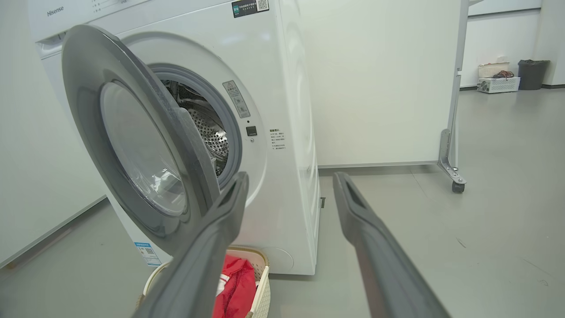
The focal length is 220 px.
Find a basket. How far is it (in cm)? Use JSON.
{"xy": [489, 70], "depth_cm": 271.0}
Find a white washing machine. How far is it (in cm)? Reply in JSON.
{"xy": [177, 75], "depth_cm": 45.0}
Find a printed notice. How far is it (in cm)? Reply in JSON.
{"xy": [232, 89], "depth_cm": 46.2}
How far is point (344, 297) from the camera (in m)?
0.61
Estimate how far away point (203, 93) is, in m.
0.46
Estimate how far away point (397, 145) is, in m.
1.07
